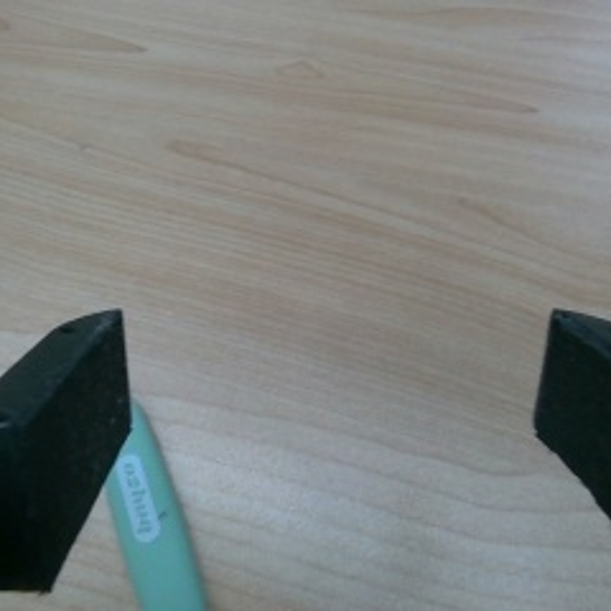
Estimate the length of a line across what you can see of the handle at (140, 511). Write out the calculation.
Real size ≈ 1.8 cm
Endpoints: (115, 519), (178, 501)
Apparent size = √((178 - 115)² + (519 - 501)²) = 66 px
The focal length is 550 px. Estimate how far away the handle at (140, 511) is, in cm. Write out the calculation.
Depth = focal length · real size / apparent size = 550 · 1.8 / 66 = 15.0 cm
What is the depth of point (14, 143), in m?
0.225
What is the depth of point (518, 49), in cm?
24.6
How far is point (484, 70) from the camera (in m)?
0.240
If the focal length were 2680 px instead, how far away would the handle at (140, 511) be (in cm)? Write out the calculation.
Depth = focal length · real size / apparent size = 2680 · 1.8 / 66 = 73.1 cm
